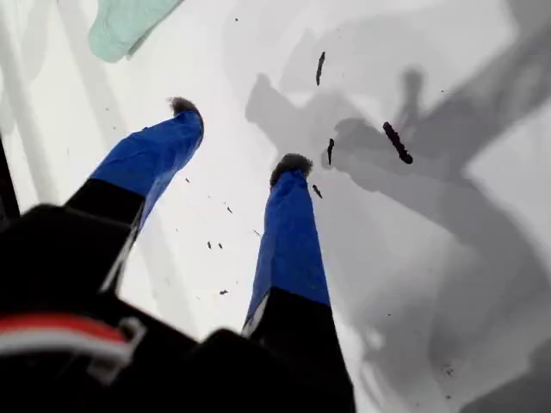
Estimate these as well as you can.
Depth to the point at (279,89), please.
Roughly 174 mm.

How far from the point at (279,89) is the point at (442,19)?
Roughly 67 mm.

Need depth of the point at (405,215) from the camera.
Roughly 155 mm.

